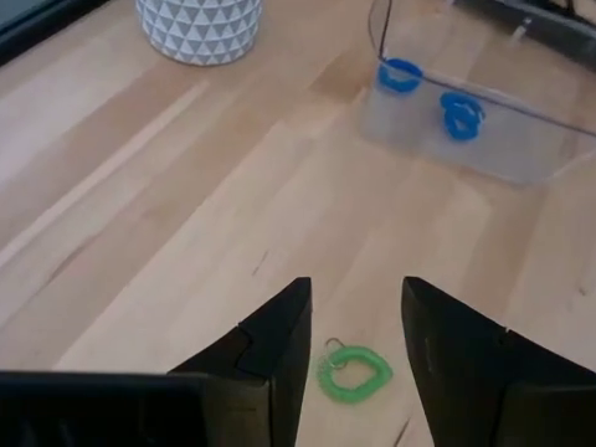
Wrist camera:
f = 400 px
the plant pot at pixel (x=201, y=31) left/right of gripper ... Left
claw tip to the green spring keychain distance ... 22.5 centimetres
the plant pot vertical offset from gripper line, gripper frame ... Up by 10.2 centimetres
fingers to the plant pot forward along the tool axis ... 33.6 centimetres
